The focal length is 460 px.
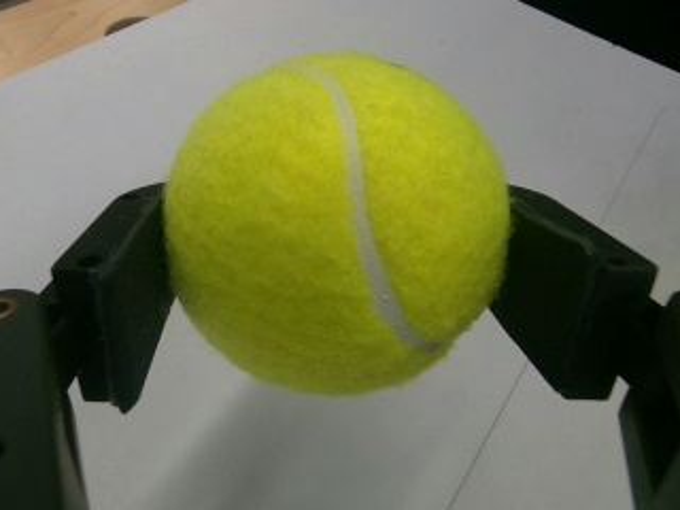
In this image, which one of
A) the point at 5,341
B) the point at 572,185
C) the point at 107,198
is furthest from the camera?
the point at 572,185

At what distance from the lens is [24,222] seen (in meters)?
0.189

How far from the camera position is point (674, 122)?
0.340 meters

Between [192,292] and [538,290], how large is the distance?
61mm

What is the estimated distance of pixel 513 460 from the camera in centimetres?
17.7

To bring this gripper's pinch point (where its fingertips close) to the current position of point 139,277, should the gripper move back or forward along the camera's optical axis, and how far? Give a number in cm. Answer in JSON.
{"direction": "back", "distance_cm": 3.2}

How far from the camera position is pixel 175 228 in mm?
69

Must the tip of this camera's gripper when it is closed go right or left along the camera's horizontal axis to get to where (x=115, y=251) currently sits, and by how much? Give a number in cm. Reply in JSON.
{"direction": "left", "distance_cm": 3.0}

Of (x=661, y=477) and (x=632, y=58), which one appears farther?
(x=632, y=58)

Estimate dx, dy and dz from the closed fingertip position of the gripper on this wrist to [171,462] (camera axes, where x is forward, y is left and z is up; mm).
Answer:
(43, 52, -74)

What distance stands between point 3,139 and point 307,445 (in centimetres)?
20.5

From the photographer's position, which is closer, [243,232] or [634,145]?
[243,232]

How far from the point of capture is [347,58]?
7.1 centimetres

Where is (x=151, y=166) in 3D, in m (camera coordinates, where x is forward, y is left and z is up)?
(0.221, 0.093, 0.044)

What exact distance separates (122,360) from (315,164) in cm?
4.4

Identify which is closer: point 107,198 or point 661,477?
point 661,477

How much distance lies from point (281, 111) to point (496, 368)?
0.168 m

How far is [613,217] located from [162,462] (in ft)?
0.843

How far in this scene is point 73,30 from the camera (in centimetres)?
30.7

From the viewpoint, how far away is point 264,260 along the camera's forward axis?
0.060 meters

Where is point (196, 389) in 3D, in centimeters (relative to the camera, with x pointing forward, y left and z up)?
(16.6, 5.3, -5.0)

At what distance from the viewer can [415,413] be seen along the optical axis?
17.9 cm

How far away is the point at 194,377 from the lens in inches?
6.62

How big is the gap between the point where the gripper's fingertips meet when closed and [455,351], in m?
0.115

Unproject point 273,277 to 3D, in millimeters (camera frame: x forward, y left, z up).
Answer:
(60, 9, -3)

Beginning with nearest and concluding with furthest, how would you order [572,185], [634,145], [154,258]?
1. [154,258]
2. [572,185]
3. [634,145]
